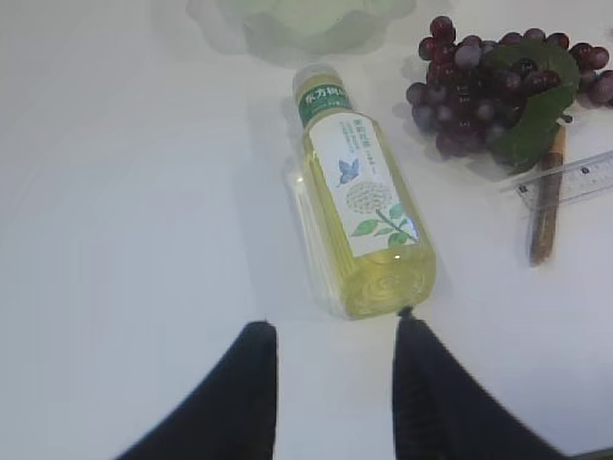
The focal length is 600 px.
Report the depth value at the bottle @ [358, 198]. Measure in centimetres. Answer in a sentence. The z-distance from the camera to the bottle @ [358, 198] is 37.2 centimetres.
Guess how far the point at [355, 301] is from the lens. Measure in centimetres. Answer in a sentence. Relative to the camera, the point at [355, 301] sits at a depth of 37.1 centimetres.
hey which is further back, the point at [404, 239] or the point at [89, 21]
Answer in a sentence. Between the point at [404, 239] and the point at [89, 21], the more distant from the lens is the point at [89, 21].
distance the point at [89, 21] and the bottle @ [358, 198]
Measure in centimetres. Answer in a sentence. The distance separating the point at [89, 21] and the bottle @ [358, 198] is roughly 39.0 centimetres.
